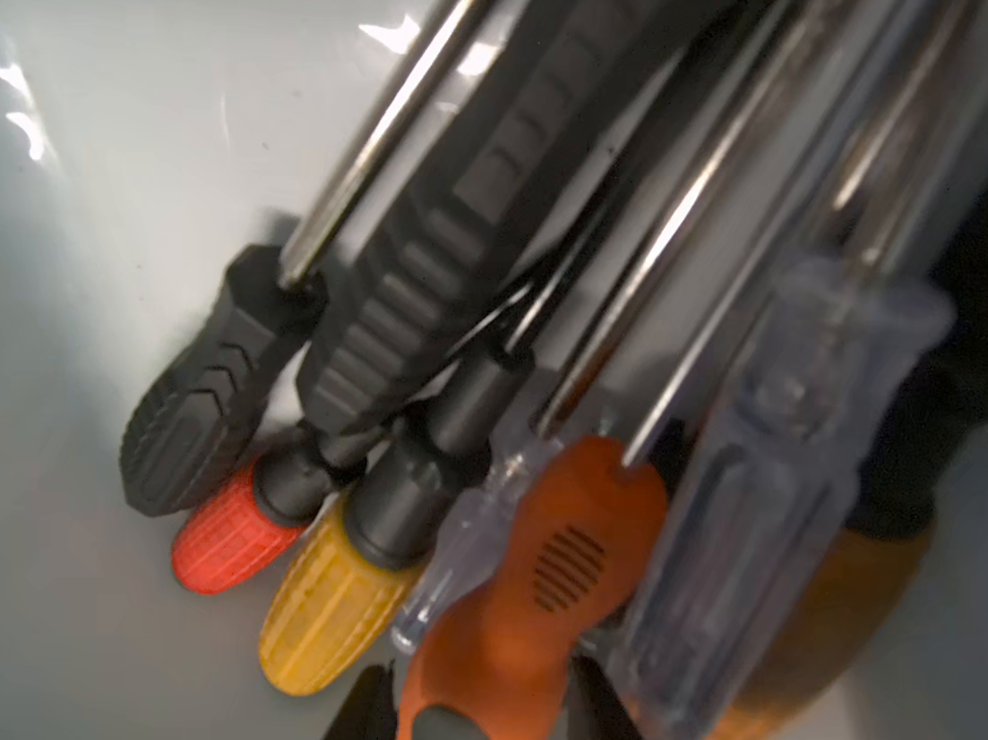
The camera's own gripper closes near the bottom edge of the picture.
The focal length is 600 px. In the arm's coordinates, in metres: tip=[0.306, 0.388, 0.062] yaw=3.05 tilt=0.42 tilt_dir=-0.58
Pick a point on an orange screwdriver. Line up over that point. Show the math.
Orange screwdriver: at (540, 579)
Going straight down, the gripper lands at: (510, 701)
Error right in the picture: about 0.002 m
Error up in the picture: about 0.018 m
Picture right, in the arm's axes = (cos(yaw), sin(yaw)) = (cos(3.05), sin(3.05)) = (-0.996, 0.091)
Picture up, in the arm's axes = (-sin(yaw), cos(yaw)) = (-0.091, -0.996)
Move = error right * picture right + error up * picture up = 0.002 * (-0.996, 0.091) + 0.018 * (-0.091, -0.996) = (-0.004, -0.018) m
New position = tip + move = (0.306, 0.388) + (-0.004, -0.018) = (0.302, 0.370) m
Length of the move = sqrt((-0.004)^2 + (-0.018)^2) = 0.018 m
Lined up before the move (within 0.02 m)? 0.018 < 0.02, so yes
